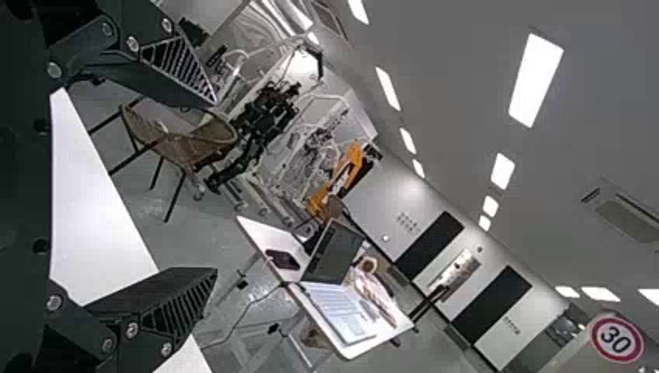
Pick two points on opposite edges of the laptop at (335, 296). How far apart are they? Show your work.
True size ≈ 34.1 cm
Edge pixels: (327, 225), (341, 337)
Size in pixels = √((341 − 327)² + (337 − 225)²) = 113 px
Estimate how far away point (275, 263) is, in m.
1.069
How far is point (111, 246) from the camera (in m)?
0.465
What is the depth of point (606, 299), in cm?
586.0
